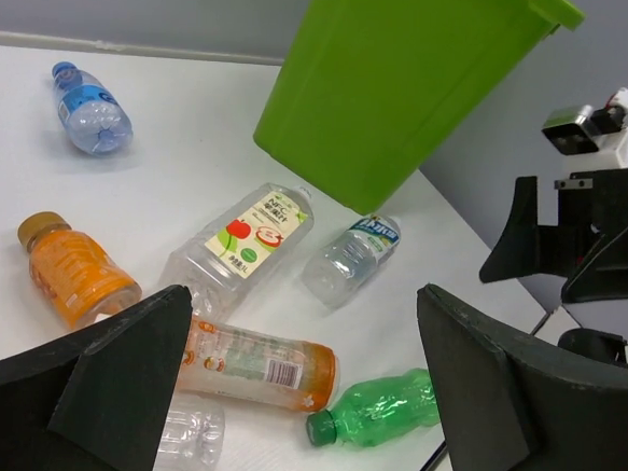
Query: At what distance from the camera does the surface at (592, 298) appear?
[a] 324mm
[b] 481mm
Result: [a]
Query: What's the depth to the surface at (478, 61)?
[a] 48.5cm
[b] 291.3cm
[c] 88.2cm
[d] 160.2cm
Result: [a]
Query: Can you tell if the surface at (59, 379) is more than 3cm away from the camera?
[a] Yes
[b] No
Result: [a]
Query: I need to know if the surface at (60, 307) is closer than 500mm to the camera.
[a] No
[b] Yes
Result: [b]
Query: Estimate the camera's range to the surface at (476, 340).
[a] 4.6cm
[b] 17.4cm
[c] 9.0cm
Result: [c]
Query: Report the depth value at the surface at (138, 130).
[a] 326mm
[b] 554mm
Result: [b]
